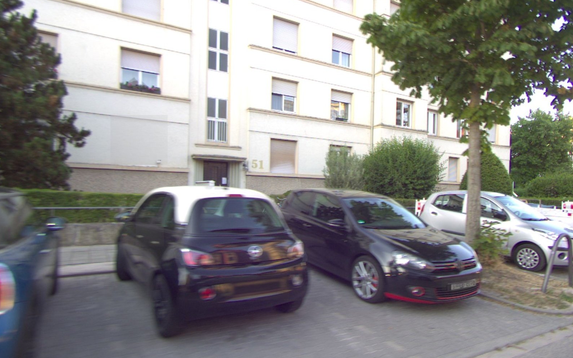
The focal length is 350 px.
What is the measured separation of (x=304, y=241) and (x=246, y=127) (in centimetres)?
1400

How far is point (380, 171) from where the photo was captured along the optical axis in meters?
15.5

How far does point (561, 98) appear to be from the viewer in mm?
6339

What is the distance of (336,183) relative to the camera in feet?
45.4

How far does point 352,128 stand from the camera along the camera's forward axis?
68.4ft

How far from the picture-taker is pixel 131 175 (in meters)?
14.8

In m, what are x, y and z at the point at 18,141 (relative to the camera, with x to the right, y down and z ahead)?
(-7.43, -1.01, 9.85)

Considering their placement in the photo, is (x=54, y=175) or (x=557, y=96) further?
(x=54, y=175)

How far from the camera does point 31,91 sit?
11043 millimetres

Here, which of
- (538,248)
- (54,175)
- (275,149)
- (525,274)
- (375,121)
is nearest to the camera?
(525,274)

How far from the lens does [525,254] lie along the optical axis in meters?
7.20

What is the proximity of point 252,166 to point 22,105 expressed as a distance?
32.6ft

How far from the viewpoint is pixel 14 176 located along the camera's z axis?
9631 mm

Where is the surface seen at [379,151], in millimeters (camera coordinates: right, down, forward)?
(4278, -1196, 16351)

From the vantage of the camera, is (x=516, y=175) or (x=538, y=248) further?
(x=516, y=175)

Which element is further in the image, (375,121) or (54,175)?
(375,121)

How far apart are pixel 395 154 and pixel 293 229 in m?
12.3

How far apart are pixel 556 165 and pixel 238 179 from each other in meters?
38.1

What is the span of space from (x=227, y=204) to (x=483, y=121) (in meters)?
5.84

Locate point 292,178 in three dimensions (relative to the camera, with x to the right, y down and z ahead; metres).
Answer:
(0.31, -0.04, 18.76)

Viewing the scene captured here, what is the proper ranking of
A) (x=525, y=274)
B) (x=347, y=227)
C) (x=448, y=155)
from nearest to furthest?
(x=347, y=227) < (x=525, y=274) < (x=448, y=155)

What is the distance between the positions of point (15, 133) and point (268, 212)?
9.48m

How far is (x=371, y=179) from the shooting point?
1649 centimetres
